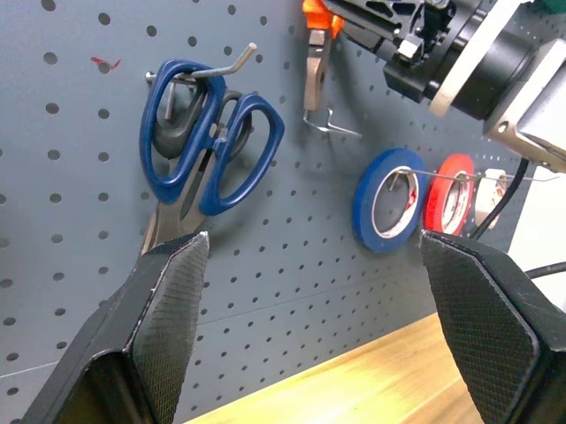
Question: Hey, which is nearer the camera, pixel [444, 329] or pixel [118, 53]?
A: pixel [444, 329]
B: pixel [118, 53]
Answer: A: pixel [444, 329]

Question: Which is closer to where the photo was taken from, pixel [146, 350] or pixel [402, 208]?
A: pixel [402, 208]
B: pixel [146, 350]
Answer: B: pixel [146, 350]

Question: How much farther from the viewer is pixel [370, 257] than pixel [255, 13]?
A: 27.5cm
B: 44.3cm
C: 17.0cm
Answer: C: 17.0cm

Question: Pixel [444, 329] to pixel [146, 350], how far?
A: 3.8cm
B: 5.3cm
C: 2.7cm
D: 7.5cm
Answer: D: 7.5cm

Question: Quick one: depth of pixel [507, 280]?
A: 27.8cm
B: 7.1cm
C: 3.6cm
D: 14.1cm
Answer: B: 7.1cm

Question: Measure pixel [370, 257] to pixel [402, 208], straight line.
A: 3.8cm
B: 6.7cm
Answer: B: 6.7cm

